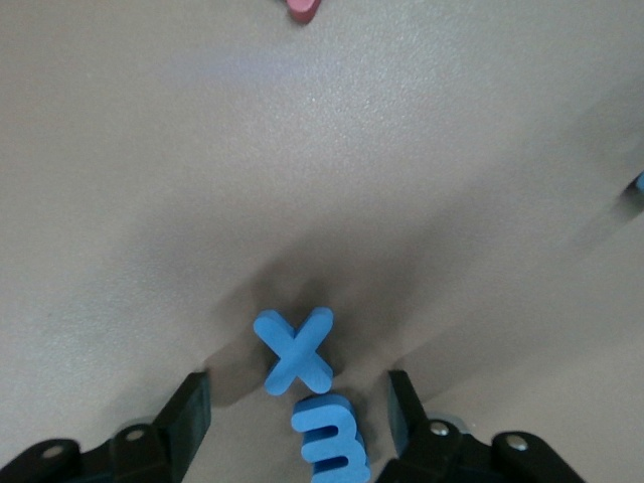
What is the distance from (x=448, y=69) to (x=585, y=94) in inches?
1.87

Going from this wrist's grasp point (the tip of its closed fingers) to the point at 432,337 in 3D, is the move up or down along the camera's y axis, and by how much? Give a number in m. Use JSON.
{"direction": "up", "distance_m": 0.024}

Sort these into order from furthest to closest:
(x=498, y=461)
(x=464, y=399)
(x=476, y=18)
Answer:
(x=464, y=399), (x=476, y=18), (x=498, y=461)

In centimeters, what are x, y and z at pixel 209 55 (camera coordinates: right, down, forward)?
(-3.9, -6.4, 13.2)

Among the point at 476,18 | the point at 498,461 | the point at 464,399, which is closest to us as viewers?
the point at 498,461

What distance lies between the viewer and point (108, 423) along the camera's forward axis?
158mm

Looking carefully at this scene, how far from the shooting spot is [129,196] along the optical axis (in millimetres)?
142

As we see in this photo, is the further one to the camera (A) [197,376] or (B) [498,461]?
(A) [197,376]

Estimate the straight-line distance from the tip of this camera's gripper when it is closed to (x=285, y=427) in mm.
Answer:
17

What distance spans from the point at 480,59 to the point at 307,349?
0.116 meters

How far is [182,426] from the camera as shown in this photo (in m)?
0.125

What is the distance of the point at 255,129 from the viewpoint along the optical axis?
0.136m

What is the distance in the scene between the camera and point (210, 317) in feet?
0.489

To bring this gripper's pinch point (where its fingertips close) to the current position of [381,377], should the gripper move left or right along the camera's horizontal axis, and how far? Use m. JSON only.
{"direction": "right", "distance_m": 0.033}

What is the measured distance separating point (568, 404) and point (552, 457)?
0.068 meters

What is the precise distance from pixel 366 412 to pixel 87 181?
13.8cm

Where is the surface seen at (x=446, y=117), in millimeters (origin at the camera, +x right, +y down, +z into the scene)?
(42, -43, 134)

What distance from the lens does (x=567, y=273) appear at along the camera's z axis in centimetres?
14.2

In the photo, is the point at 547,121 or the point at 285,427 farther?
the point at 285,427

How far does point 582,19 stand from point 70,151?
0.595 feet

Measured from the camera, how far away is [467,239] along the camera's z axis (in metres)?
0.141

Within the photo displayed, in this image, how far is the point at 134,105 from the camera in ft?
0.446

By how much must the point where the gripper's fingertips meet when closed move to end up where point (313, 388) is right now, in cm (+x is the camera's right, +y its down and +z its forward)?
(0.7, -0.6, -2.0)

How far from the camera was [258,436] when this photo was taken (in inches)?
6.20

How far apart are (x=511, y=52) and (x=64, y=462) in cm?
17.8

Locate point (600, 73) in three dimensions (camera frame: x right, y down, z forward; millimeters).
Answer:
(93, -57, 130)

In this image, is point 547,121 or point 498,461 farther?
point 547,121
